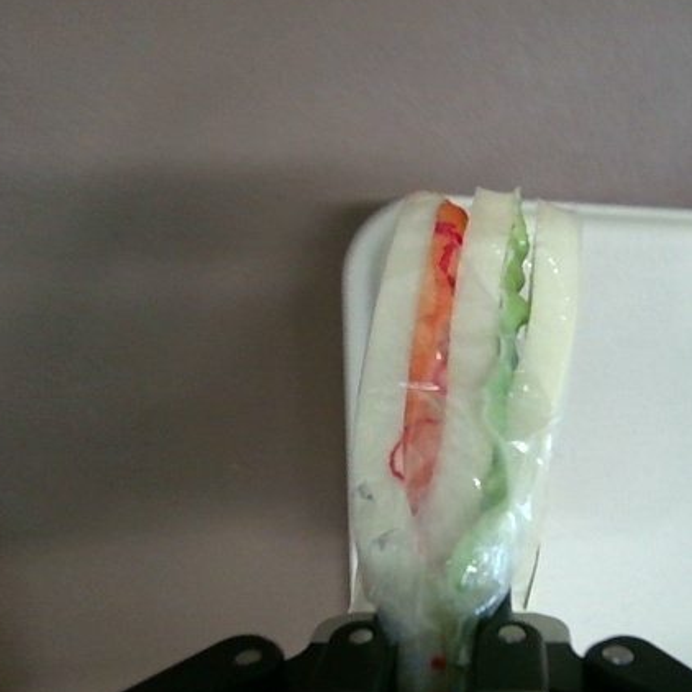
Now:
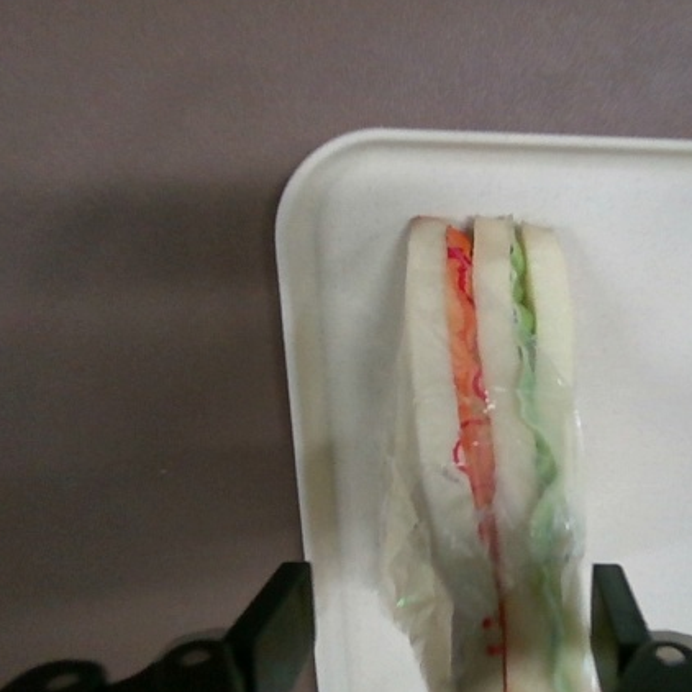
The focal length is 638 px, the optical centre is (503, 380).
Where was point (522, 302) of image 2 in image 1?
moved
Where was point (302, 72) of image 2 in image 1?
[374, 148]
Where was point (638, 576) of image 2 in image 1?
[627, 564]
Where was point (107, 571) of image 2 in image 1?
[183, 548]
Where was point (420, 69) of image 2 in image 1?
[468, 147]
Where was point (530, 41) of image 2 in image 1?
[557, 128]
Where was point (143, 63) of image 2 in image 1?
[248, 137]
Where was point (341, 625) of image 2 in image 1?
hidden
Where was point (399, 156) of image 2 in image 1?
hidden
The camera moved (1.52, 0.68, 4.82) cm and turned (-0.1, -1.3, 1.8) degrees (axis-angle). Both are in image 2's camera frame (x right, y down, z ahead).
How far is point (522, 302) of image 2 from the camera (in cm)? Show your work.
In image 1: it moved, so can't triangulate
Depth ≈ 19.4 cm
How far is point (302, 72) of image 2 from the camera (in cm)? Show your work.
In image 1: (374, 148)
Lens distortion: small
Without the rotation = (374, 148) rotated by (0.1, 1.3, -1.8) degrees = (382, 152)
Disparity in x = 382 − 302 = 80 px
Pixels from centre = 382 − 503 = -121 px
Depth = (focal length × move right − pixels from centre × move ahead) / disparity = (638 × 1.52 − (-121) × 4.82) / 80 = (969.76 − (-583.22)) / 80 = 1552.98 / 80 = 19.4 cm
